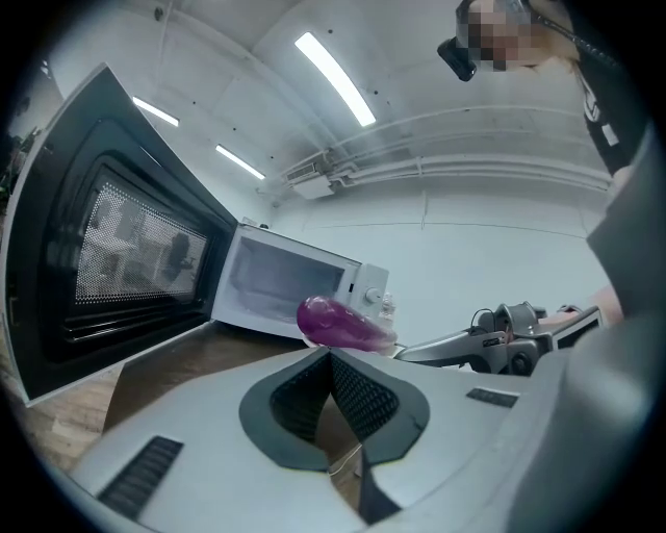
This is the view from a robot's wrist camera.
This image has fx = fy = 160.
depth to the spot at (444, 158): 1.51 m
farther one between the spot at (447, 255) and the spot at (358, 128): the spot at (358, 128)
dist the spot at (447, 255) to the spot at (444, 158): 1.25 m
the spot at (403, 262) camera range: 2.06 m
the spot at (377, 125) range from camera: 1.64 m
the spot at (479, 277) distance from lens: 1.44 m
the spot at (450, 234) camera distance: 1.77 m
